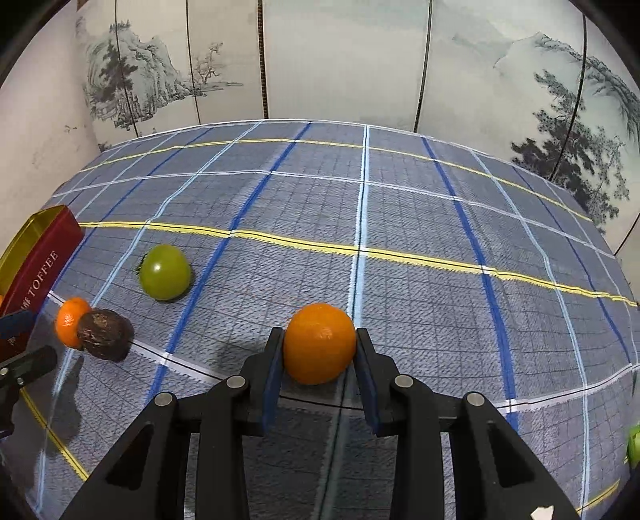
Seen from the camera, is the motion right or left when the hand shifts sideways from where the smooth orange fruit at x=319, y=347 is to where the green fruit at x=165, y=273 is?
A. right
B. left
B. left
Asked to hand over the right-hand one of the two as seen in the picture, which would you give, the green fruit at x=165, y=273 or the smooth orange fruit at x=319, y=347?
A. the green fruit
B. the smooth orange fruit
B. the smooth orange fruit
